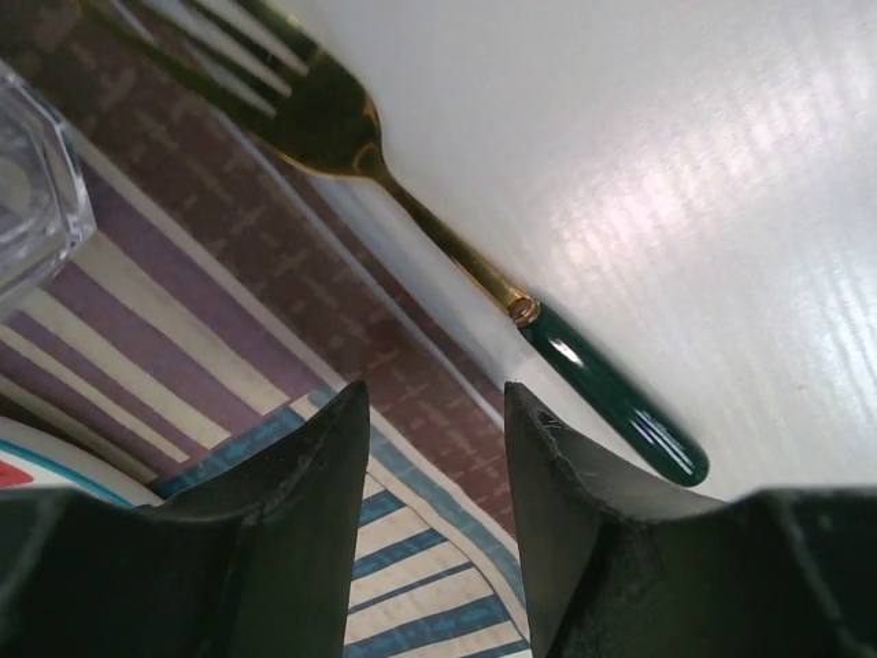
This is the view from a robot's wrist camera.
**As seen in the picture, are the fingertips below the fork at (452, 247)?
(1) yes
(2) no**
(1) yes

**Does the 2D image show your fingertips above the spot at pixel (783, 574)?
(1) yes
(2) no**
(1) yes

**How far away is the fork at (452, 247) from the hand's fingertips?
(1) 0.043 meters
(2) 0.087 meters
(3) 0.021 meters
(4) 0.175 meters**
(1) 0.043 meters

